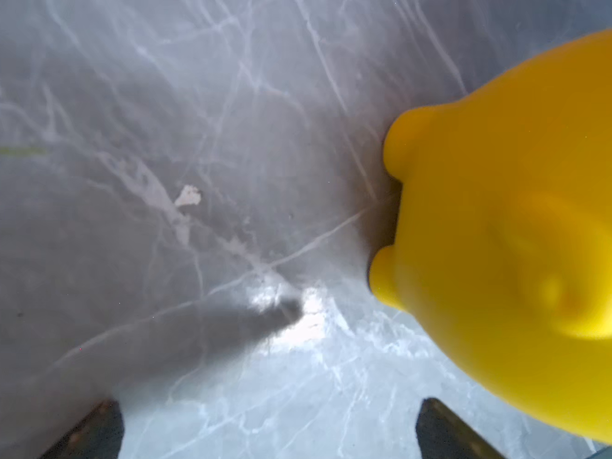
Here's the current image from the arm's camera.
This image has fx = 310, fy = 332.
Q: hmm, the yellow piggy bank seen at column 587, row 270... left of my hand or right?
A: Right.
Q: Tell me the up/down offset of the yellow piggy bank relative to the end effector's line of sight in the wrist image. (Unit: m)
A: Up: 0.056 metres.
